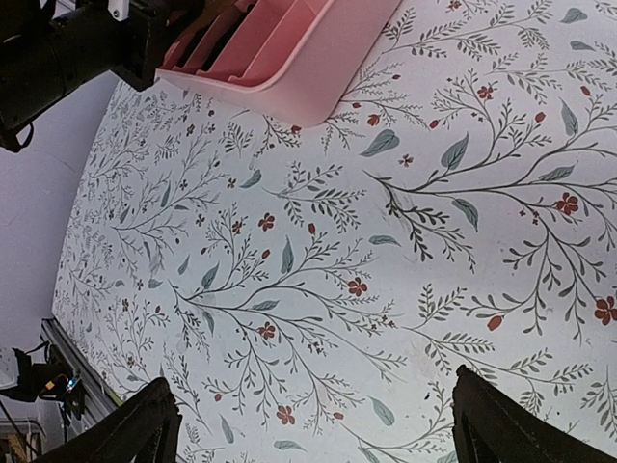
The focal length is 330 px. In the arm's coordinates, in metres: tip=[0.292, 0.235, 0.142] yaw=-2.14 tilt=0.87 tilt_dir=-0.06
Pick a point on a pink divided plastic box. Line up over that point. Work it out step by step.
Pink divided plastic box: at (294, 55)
Going straight down, the gripper lands at: (413, 353)
Gap right in the image ≈ -0.038 m
Gap up in the image ≈ 0.201 m
Image right, in the arm's axes = (cos(yaw), sin(yaw)) = (cos(-2.14), sin(-2.14)) = (-0.539, -0.842)
Image up, in the arm's axes = (-sin(yaw), cos(yaw)) = (0.842, -0.539)
Move = gap right · image right + gap up · image up = -0.038 · (-0.539, -0.842) + 0.201 · (0.842, -0.539) = (0.190, -0.076) m
Goal = tip + move = (0.292, 0.235) + (0.190, -0.076) = (0.482, 0.159) m
Distance to move = √(0.190² + (-0.076)²) = 0.205 m
Lined up before moving (within 0.02 m)? 0.205 ≥ 0.02, so no
